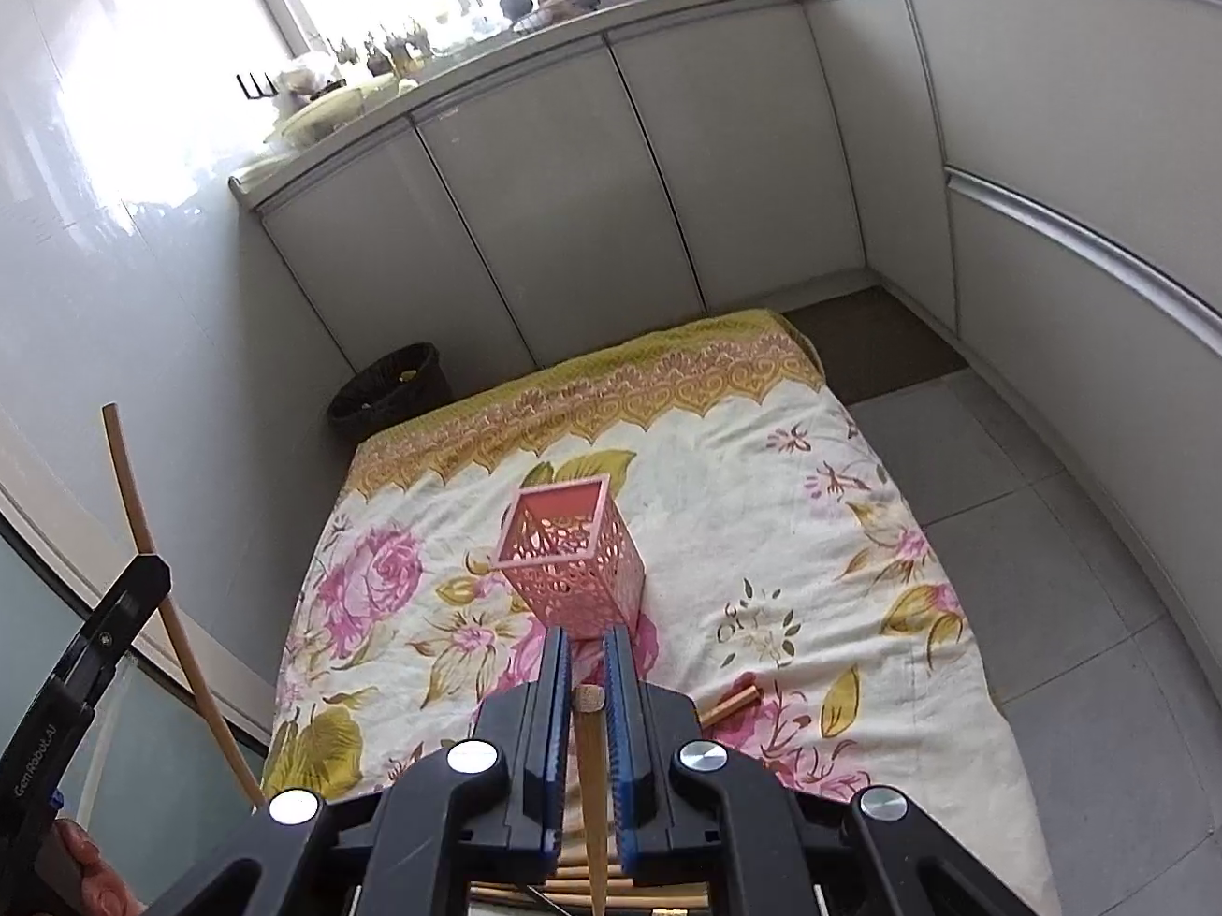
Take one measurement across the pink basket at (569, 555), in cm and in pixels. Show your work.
Physical span ≈ 11.8 cm
Edges: (554, 484), (580, 638)
Span in the image = √((580 − 554)² + (638 − 484)²) = 156 px
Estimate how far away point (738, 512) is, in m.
0.47
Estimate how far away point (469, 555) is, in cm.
56.3
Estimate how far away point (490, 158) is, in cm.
97.1
